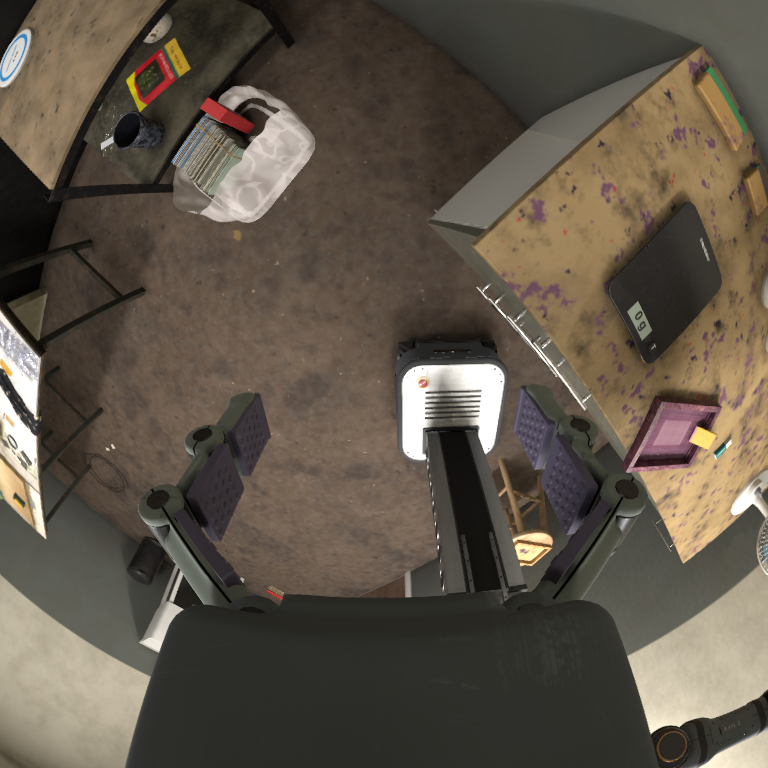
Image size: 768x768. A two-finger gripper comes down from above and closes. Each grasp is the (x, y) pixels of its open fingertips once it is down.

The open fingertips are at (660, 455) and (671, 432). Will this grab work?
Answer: No

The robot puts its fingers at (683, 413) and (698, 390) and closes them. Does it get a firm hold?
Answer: Yes

